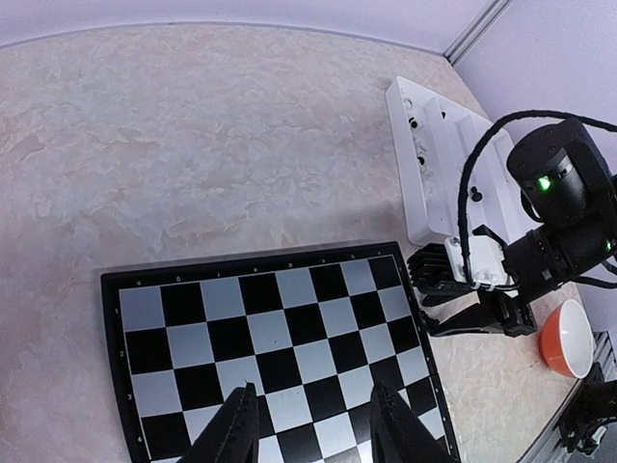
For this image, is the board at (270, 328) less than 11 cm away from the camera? no
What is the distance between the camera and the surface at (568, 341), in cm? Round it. 39 cm
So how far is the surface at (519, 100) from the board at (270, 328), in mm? 712 mm
